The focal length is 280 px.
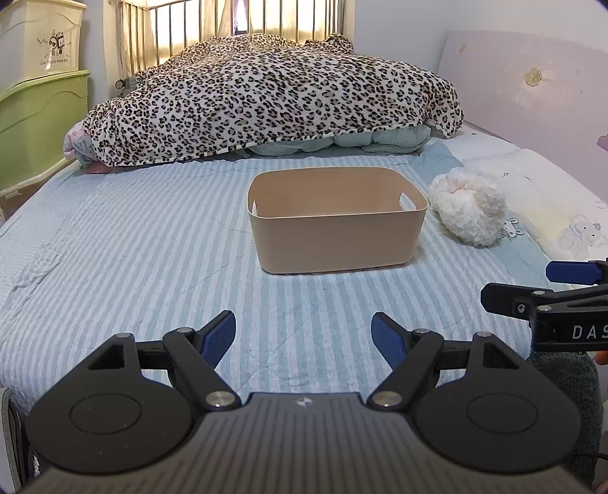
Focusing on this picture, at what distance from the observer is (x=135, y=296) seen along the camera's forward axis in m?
0.41

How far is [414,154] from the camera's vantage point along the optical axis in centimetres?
101.4

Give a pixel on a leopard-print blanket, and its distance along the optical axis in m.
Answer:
[274,95], 0.803 m

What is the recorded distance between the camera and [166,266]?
47.3cm

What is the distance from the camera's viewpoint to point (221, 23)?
152.8cm

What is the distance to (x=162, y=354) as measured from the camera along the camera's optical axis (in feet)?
0.28

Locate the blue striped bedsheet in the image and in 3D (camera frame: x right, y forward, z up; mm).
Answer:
[151,266], at (-281, 467, -34)

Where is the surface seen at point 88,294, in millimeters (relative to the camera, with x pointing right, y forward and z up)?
(-388, 394, -84)

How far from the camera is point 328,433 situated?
49 mm

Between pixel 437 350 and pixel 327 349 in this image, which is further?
pixel 327 349

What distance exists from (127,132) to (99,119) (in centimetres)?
16.3

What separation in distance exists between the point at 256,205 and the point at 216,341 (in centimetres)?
43.3

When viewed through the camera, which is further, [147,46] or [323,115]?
[147,46]

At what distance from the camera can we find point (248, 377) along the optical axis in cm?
32.2

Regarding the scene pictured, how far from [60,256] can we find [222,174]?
51.4 centimetres

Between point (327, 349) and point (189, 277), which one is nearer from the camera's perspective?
point (327, 349)

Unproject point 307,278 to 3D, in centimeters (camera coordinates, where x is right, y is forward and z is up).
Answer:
(0.4, 45.8, -5.0)

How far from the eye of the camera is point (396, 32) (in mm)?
1196

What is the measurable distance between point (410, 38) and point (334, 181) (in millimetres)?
1354

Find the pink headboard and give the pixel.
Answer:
(532,83)

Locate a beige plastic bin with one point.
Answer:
[334,243]
